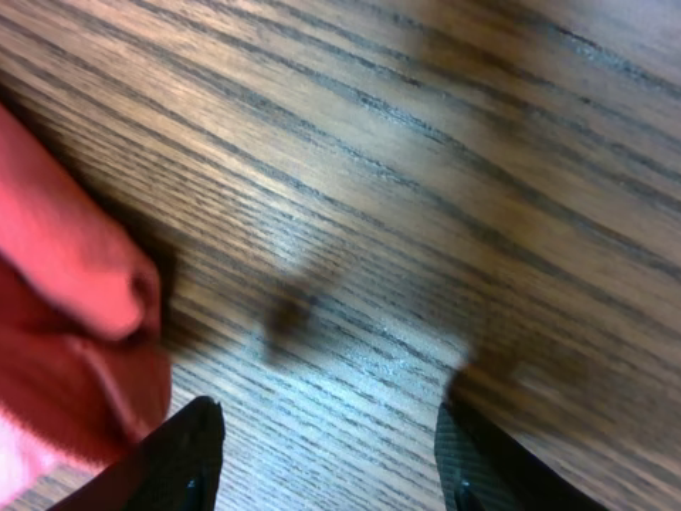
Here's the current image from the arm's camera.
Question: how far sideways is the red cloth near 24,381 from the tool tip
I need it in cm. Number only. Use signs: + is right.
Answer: -6.4

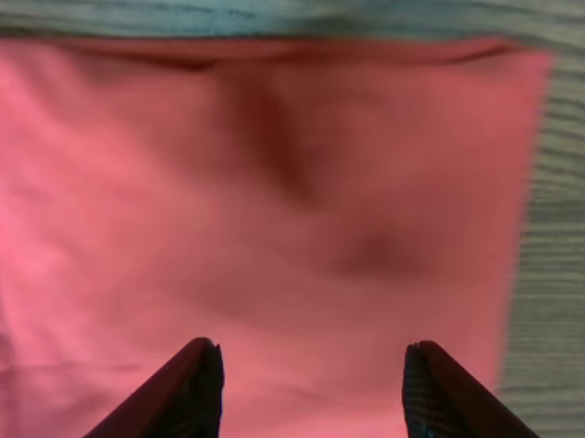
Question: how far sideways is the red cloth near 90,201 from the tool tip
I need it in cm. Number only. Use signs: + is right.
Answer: -8.3

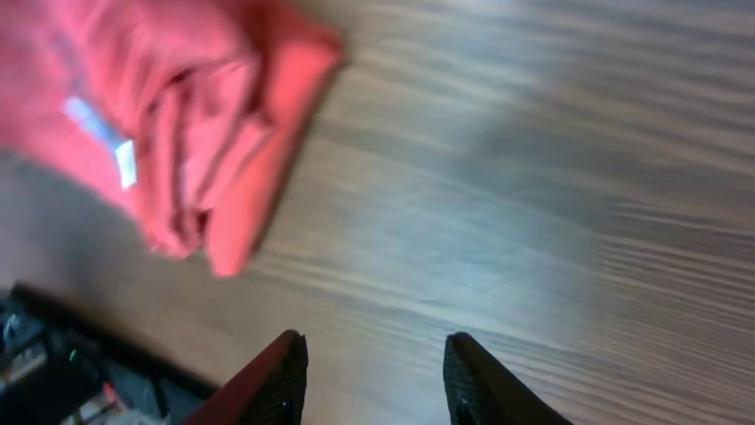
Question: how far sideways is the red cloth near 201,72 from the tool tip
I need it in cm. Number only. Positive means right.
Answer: -7.7

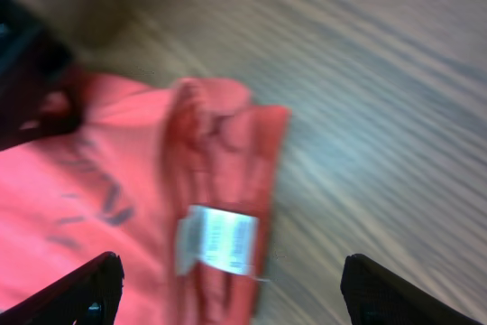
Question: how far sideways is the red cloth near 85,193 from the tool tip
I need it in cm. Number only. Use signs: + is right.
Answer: -9.4

